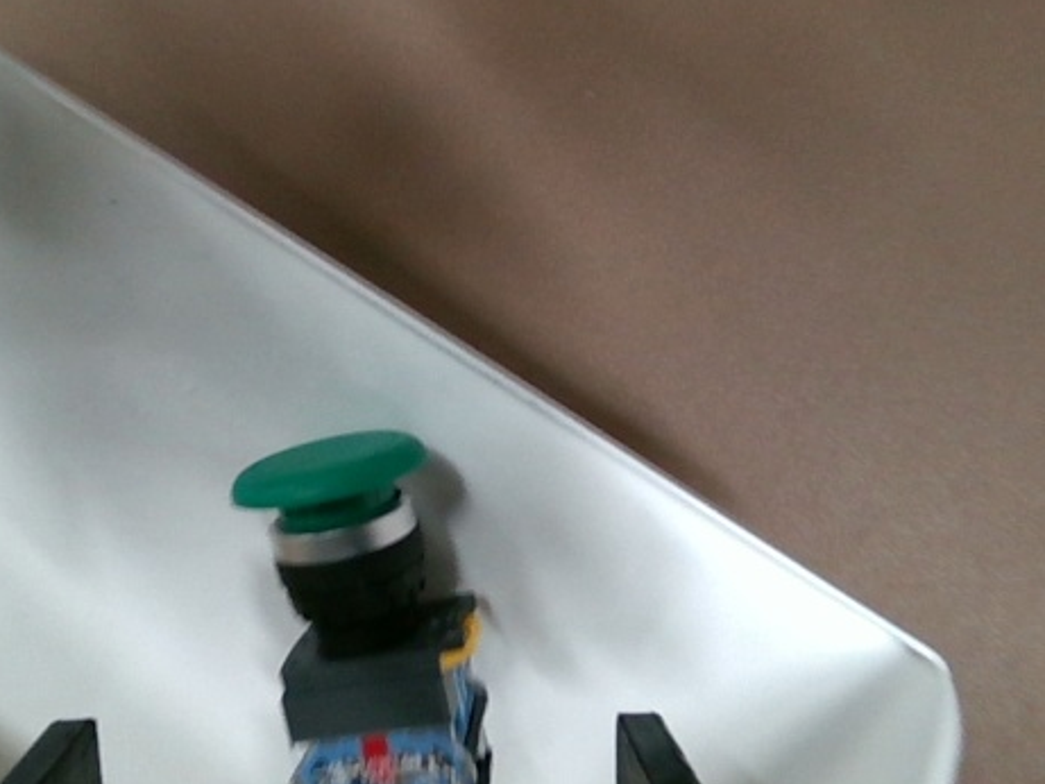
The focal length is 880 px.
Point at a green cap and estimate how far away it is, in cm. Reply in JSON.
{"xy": [323, 486], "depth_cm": 17.7}
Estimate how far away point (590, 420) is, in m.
0.258
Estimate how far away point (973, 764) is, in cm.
25.2
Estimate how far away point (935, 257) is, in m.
0.237
